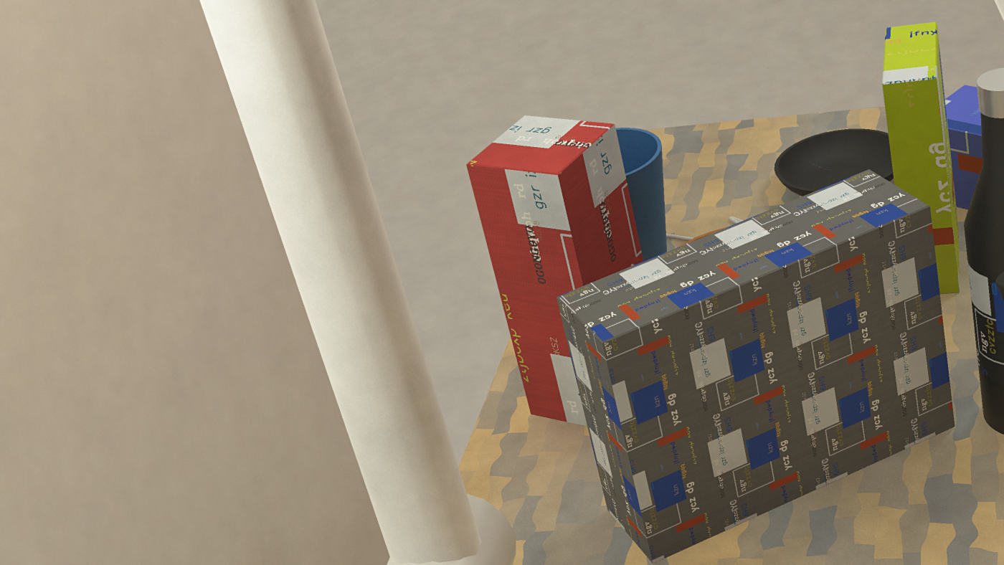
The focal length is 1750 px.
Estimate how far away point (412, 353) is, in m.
0.792
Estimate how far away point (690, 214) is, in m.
1.413
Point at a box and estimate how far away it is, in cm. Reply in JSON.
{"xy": [552, 239], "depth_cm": 111.1}
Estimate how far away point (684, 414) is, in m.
1.015
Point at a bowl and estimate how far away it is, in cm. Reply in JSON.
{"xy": [833, 159], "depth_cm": 142.6}
